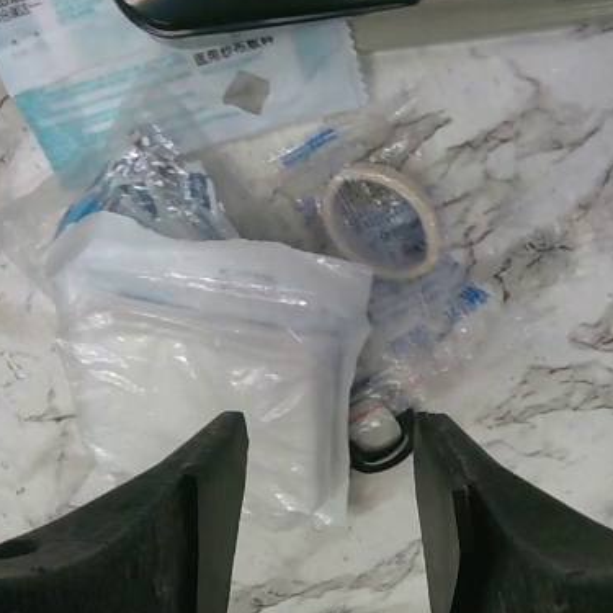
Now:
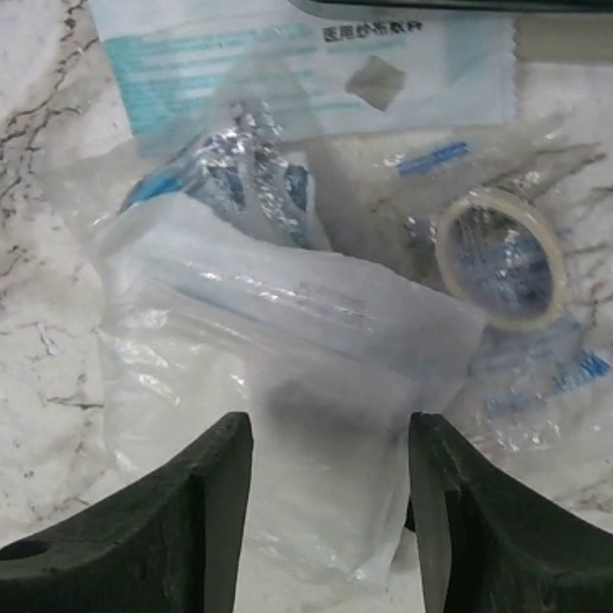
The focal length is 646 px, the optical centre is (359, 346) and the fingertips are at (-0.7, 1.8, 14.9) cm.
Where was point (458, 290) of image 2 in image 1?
[351, 253]
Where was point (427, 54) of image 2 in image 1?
[283, 61]
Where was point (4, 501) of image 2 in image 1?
[2, 520]
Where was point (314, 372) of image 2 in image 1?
[245, 343]
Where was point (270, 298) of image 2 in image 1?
[197, 287]
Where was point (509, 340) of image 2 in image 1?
[404, 288]
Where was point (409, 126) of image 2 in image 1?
[283, 123]
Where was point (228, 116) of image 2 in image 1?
[128, 142]
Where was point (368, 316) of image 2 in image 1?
[280, 288]
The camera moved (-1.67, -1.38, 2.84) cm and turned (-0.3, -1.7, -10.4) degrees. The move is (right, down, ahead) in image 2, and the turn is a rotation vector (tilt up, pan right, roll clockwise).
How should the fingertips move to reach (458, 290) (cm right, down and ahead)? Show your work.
Match in image 1: (351, 253)
Lens distortion: small
Without the rotation = (351, 253) rotated by (0.3, 1.7, 10.4) degrees = (387, 251)
Disparity in x = 387 - 458 = -71 px
Pixels from centre = 387 - 359 = 28 px
Depth = (focal length · move right - pixels from centre · move ahead) / disparity = (646 · (-1.67) - 28 · 2.84) / (-71) = (-1078.82 - 79.52) / (-71) = -1158.34 / (-71) = 16.3 cm
Right of the camera = (x - centre x) · depth / focal length = (458 - 359) · 16.3 / 646 = 2.5 cm
Down from the camera = (y - centre y) · depth / focal length = (290 - 346) · 16.3 / 646 = -1.4 cm
Offset = (right, down, depth) - fingertips = (2.5, -1.4, 16.3) - (-0.7, 1.8, 14.9) = (3.2, -3.2, 1.4) cm
Between the fingers? no
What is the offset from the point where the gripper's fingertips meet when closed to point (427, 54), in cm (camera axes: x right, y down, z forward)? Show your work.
Match in image 1: (283, 61)
Lens distortion: small
Without the rotation = (283, 61) rotated by (0.3, 1.7, 10.4) degrees = (355, 50)
Disparity in x = 355 - 427 = -72 px
Pixels from centre = 355 - 359 = -4 px
Depth = (focal length · move right - pixels from centre · move ahead) / disparity = (646 · (-1.67) - (-4) · 2.84) / (-72) = (-1078.82 - (-11.36)) / (-72) = -1067.46 / (-72) = 14.8 cm
Right of the camera = (x - centre x) · depth / focal length = (427 - 359) · 14.8 / 646 = 1.6 cm
Down from the camera = (y - centre y) · depth / focal length = (54 - 346) · 14.8 / 646 = -6.7 cm
Offset = (right, down, depth) - fingertips = (1.6, -6.7, 14.8) - (-0.7, 1.8, 14.9) = (2.3, -8.5, -0.1) cm
Between the fingers? no
